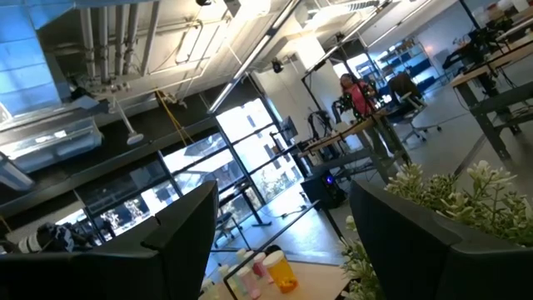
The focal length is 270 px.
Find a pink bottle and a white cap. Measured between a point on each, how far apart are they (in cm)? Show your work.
Pink bottle: at (245, 273), depth ≈ 56.6 cm
White cap: at (276, 257), depth ≈ 53.3 cm
Gap across the image ≈ 8.1 cm
Depth gap = 56.6 − 53.3 = 3.3 cm
Total distance = √(gap across the image² + depth gap²) = √(8.1² + 3.3²) = 8.7 cm
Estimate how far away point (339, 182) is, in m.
3.800
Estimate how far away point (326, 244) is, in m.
2.580
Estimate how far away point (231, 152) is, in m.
4.079
